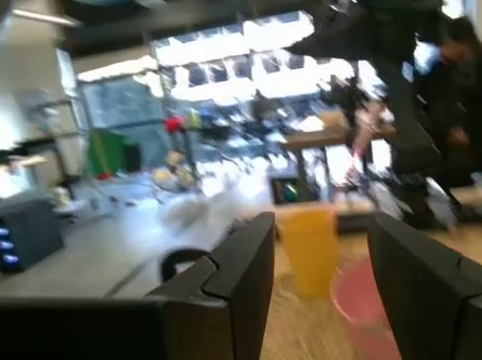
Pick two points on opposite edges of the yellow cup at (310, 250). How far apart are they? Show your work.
Real size ≈ 7.0 cm
Opposite edges: (285, 252), (337, 249)
Size in pixels = √((337 − 285)² + (252 − 249)²) = 52 px
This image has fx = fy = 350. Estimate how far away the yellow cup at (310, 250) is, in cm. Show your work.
Distance = focal length × real size ÷ size in pixels = 350 × 7.0 ÷ 52 = 47.1 cm
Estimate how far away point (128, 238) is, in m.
3.33
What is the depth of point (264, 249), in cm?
8.4
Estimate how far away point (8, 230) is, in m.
2.86
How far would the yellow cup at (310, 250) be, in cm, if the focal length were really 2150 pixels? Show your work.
Distance = focal length × real size ÷ size in pixels = 2150 × 7.0 ÷ 52 = 289.4 cm
